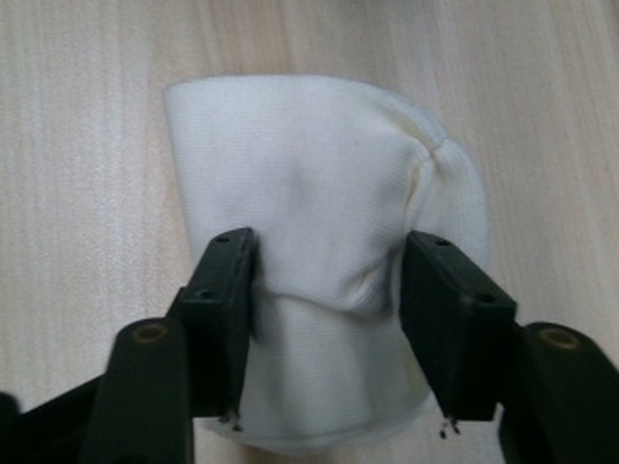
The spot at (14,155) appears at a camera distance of 4 in.
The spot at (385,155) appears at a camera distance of 3 in.
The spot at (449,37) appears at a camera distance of 5 in.
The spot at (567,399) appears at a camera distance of 2 in.
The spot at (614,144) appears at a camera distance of 5 in.
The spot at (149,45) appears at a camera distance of 5 in.
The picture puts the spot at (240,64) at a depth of 5 in.
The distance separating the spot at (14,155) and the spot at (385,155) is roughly 4 in.
